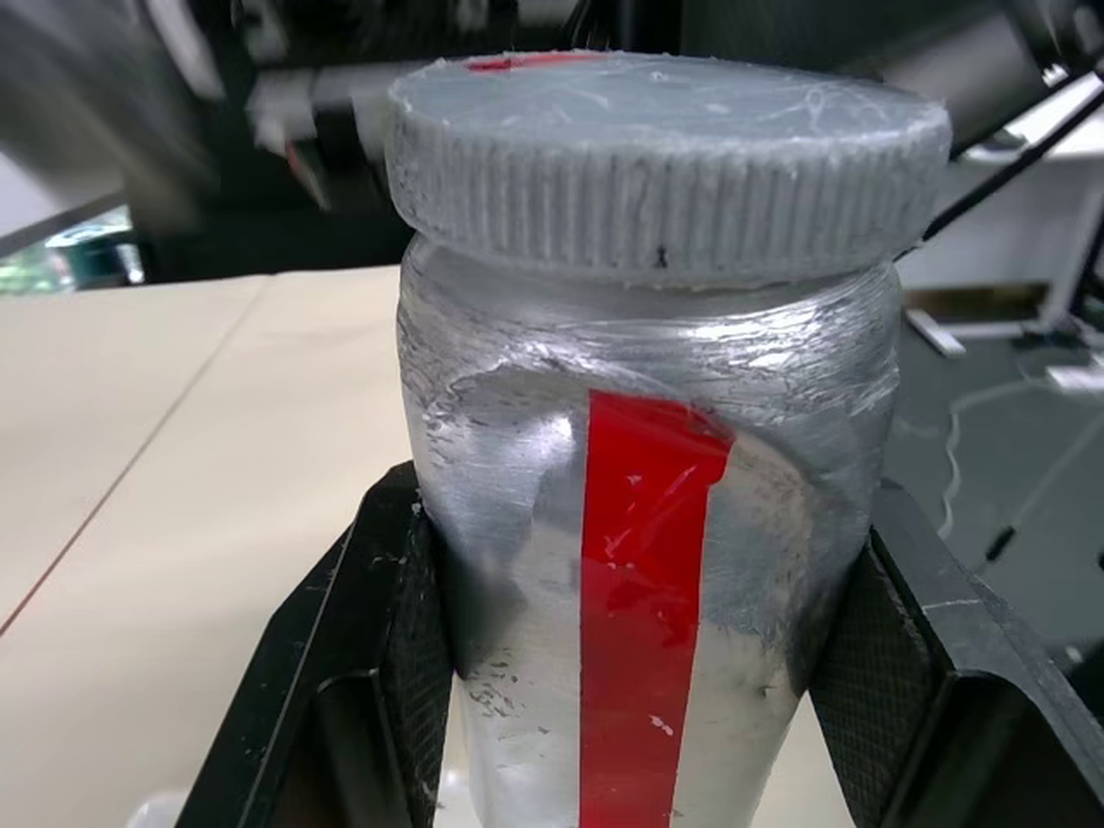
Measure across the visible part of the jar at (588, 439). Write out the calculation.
True span ≈ 4.6 cm
Opposite edges: (411, 439), (884, 439)
Apparent span = 884 − 411 = 473 px
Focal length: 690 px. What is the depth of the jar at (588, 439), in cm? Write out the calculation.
Distance = focal length × true span ÷ apparent span = 690 × 4.6 ÷ 473 = 6.7 cm
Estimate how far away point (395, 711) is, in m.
0.063
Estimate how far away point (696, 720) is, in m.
0.072
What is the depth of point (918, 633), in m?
0.061
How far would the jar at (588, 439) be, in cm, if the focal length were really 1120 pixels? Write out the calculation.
Distance = focal length × true span ÷ apparent span = 1120 × 4.6 ÷ 473 = 10.9 cm
